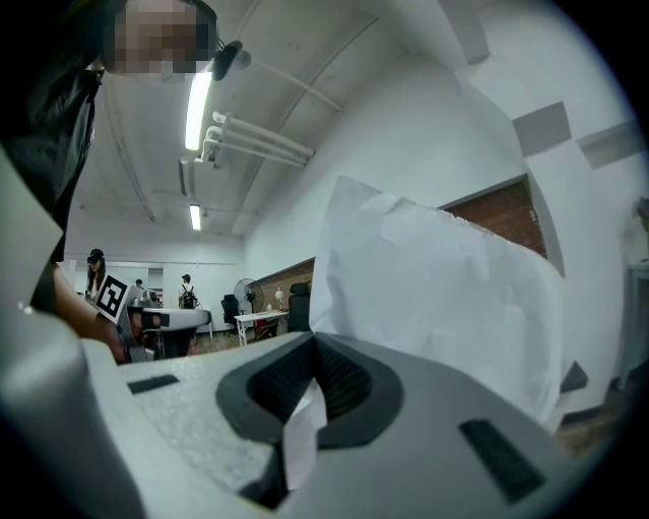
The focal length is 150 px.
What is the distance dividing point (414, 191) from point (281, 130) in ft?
6.314

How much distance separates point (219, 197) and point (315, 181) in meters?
1.889

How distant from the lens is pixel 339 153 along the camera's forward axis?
1486 mm

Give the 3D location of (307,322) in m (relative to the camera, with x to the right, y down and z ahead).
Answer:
(-0.202, 0.747, 1.735)

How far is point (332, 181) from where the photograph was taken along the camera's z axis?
157.7 centimetres

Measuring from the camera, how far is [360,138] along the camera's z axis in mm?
1274

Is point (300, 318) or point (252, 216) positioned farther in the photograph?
point (252, 216)

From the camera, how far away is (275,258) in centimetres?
266.7

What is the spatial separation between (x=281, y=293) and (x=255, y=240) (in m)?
1.977

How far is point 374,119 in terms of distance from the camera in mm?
1132

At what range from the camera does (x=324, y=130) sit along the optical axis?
1681 millimetres

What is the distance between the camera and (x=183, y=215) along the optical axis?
10.907 feet

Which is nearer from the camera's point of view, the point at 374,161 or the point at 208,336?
the point at 374,161

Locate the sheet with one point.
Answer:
(447, 295)

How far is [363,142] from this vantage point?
125.0cm

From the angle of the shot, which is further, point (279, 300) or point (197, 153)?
point (279, 300)

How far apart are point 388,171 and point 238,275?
472.4 cm

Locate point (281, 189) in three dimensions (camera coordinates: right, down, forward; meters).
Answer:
(-0.761, -1.261, 2.551)
